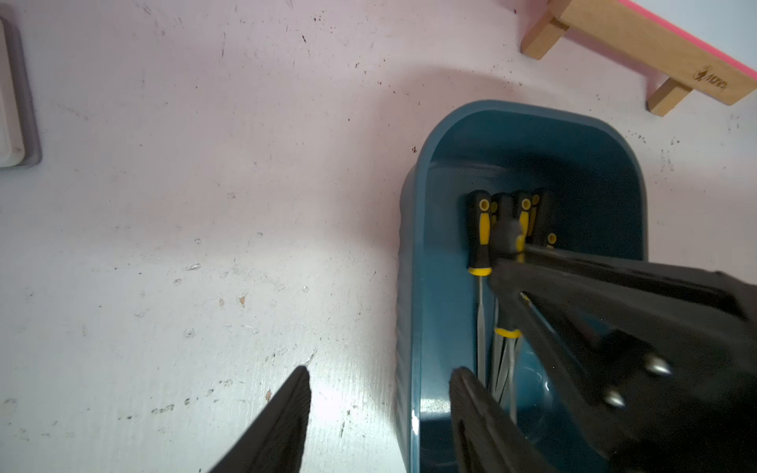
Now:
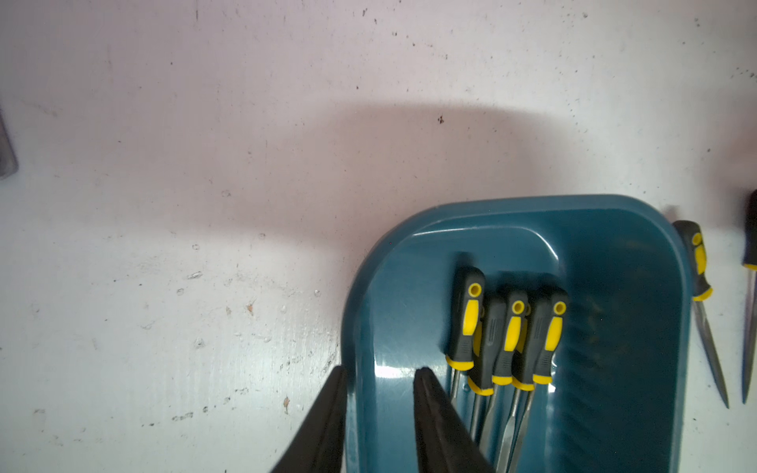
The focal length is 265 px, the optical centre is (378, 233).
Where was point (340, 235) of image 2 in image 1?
[329, 238]
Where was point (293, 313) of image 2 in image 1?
[282, 307]
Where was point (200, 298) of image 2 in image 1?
[196, 289]
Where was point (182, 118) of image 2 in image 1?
[200, 130]
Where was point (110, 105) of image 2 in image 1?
[137, 115]
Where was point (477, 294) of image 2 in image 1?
moved
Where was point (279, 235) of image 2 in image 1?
[275, 235]
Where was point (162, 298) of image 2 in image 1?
[159, 288]
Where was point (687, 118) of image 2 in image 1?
hidden
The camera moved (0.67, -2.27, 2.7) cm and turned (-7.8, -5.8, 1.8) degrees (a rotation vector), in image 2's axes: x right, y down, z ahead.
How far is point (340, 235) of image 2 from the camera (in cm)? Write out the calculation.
Match in image 1: (329, 238)
Lens distortion: small
Without the rotation = (329, 238) rotated by (7.8, 5.8, -1.8) degrees = (356, 203)
Disparity in y = 203 - 235 = -32 px
Pixels from centre = 203 - 233 = -30 px
Depth = (focal length * move down - pixels from centre * move ahead) / disparity = (265 * (-2.27) - (-30) * 2.7) / (-32) = (-601.55 - (-81)) / (-32) = -520.55 / (-32) = 16.3 cm
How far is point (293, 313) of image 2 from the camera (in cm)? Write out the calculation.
Match in image 1: (282, 307)
Lens distortion: small
Without the rotation = (282, 307) rotated by (7.8, 5.8, -1.8) degrees = (315, 270)
Disparity in y = 270 - 313 = -43 px
Pixels from centre = 270 - 233 = 37 px
Depth = (focal length * move down - pixels from centre * move ahead) / disparity = (265 * (-2.27) - 37 * 2.7) / (-43) = (-601.55 - 99.9) / (-43) = -701.45 / (-43) = 16.3 cm
